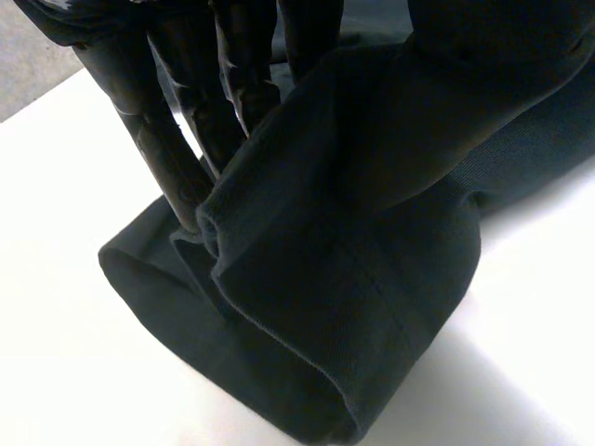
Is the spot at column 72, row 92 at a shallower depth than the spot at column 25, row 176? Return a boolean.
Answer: false
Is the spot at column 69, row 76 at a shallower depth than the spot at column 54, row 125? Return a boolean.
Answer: false
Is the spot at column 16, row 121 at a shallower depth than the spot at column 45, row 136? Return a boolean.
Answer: false
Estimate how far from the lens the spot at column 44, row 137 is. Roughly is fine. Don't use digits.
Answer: forty-six centimetres
